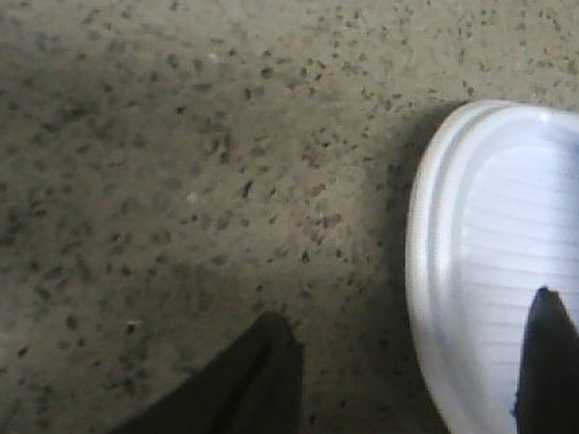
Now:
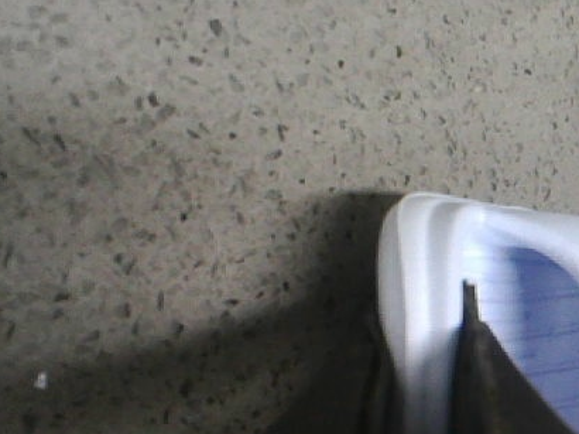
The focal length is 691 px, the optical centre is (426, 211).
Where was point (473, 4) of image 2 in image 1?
out of view
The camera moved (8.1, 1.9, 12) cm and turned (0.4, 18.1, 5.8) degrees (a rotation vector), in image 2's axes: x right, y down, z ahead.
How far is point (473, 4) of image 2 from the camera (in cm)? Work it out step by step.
Same point in image 1: out of view, so can't triangulate
Depth by eye ≈ 19.3 cm
